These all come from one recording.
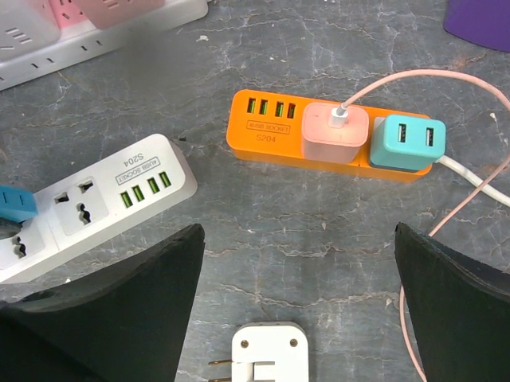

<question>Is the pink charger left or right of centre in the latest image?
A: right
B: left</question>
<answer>A</answer>
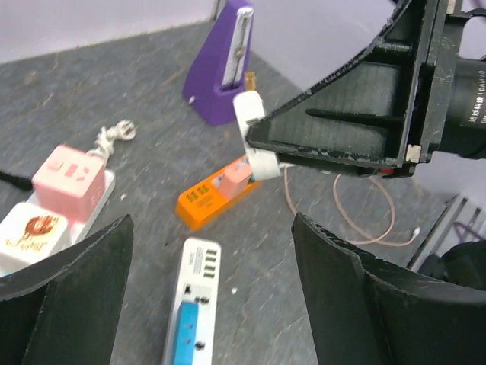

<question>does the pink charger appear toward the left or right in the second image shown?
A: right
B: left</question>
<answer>B</answer>
